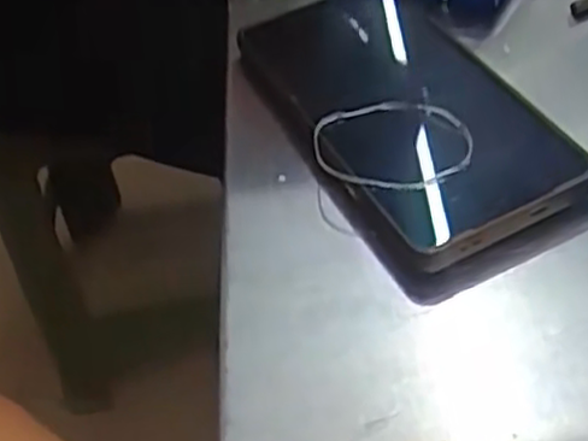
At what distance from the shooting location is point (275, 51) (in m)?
0.38

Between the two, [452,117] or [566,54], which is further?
[566,54]

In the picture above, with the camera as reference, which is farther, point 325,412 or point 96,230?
point 96,230

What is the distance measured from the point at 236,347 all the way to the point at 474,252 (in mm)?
85

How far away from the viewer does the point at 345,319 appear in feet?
0.91

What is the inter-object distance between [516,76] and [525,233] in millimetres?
114

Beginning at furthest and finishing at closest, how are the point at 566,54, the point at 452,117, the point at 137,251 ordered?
the point at 137,251
the point at 566,54
the point at 452,117

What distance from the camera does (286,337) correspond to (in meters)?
0.28

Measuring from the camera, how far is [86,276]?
1534 mm

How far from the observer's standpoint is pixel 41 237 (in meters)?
1.15

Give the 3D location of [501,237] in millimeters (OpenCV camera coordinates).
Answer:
(71, 6, 287)

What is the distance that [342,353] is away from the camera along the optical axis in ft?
0.90

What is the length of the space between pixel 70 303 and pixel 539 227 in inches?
39.29

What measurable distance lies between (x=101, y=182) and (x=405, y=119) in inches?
44.16

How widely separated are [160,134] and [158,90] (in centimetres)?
7.3

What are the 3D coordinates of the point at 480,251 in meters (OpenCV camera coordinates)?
(0.063, 0.010, 0.285)

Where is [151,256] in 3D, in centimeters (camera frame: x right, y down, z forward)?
(-24.0, 6.1, 149.6)

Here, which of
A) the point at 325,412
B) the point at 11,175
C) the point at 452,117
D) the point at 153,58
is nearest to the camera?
the point at 325,412

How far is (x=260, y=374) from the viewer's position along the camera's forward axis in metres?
0.27

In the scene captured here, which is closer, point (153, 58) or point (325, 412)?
point (325, 412)

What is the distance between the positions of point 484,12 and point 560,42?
37 millimetres

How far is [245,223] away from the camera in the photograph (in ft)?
1.04

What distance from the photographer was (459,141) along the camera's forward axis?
12.28 inches
